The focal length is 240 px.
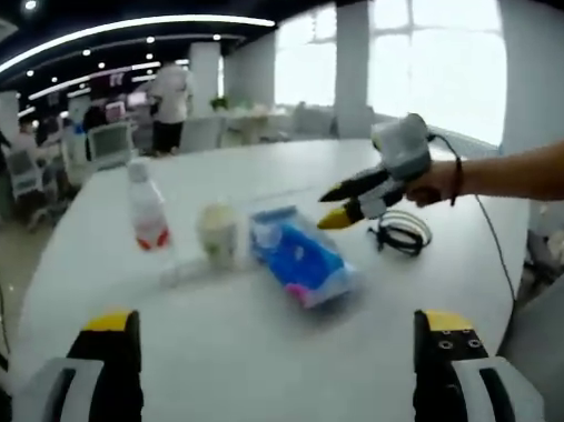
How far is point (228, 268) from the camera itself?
33.4 cm

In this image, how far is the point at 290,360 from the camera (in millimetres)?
207

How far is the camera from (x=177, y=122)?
2199 mm

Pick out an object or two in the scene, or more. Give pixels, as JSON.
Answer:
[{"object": "coiled black cable", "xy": [401, 231]}]

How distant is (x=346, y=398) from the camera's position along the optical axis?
0.541 feet

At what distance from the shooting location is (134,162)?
0.228 m

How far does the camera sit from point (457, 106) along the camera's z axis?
65.62 inches

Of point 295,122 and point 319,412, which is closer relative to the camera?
point 319,412

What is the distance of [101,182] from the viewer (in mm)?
669

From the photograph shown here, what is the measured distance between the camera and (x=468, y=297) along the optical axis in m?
0.264

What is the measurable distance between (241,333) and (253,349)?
0.024 metres

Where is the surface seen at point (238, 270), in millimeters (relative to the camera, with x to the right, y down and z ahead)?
(-63, 87, 334)

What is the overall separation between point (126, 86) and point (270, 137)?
2044 mm

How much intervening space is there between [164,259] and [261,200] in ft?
0.901

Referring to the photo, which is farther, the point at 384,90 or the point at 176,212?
the point at 384,90

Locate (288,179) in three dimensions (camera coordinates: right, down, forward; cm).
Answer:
(2.0, -9.3, 69.0)

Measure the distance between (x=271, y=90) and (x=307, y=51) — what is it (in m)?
1.331

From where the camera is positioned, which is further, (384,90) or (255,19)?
(255,19)
